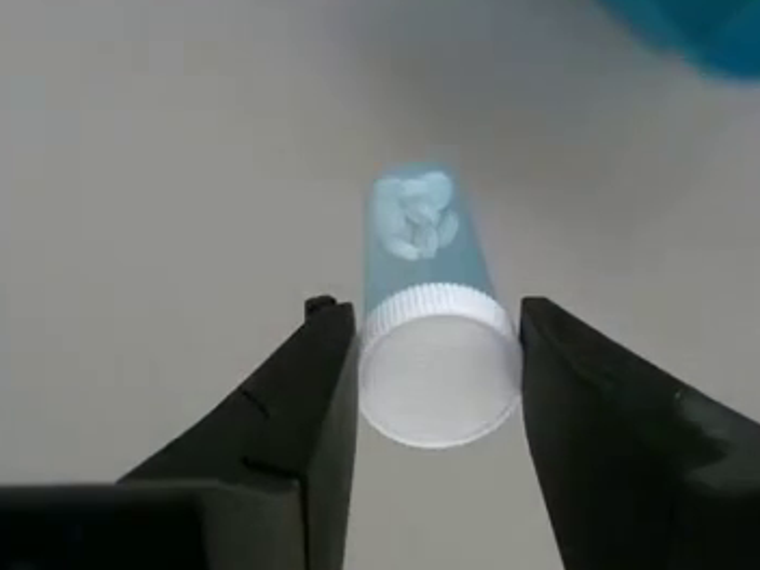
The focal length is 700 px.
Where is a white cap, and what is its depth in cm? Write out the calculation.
Location: (441, 348)
Endpoints: (440, 283), (440, 448)
Span in pixels = 448 - 283 = 165 px
Actual span ≈ 2.4 cm
Depth = focal length * actual span / span in pixels = 700 * 2.4 / 165 = 10.2 cm
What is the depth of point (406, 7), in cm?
25.0
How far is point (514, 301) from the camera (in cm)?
25.2
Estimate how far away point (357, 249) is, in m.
0.264
